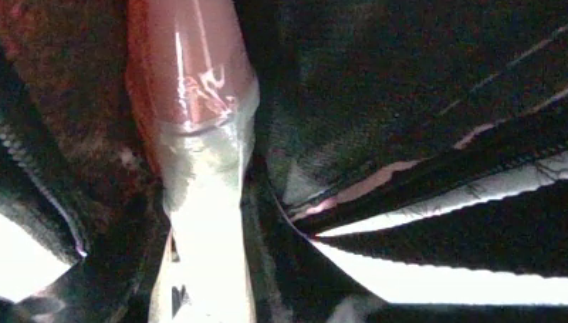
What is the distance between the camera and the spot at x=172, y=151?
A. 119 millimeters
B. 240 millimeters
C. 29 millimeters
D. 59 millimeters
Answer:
A
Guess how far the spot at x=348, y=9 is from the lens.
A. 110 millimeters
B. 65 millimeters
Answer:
A
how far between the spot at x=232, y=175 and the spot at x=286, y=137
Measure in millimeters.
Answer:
14 millimeters.
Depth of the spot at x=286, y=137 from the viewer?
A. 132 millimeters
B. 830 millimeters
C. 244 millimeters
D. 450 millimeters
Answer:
A
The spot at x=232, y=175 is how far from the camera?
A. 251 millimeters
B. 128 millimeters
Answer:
B
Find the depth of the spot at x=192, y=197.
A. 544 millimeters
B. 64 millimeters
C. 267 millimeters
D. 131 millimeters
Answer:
D
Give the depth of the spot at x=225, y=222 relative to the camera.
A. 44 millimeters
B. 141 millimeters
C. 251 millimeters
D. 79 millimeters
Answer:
B
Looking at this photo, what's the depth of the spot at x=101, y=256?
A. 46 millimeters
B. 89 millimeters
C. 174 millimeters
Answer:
B
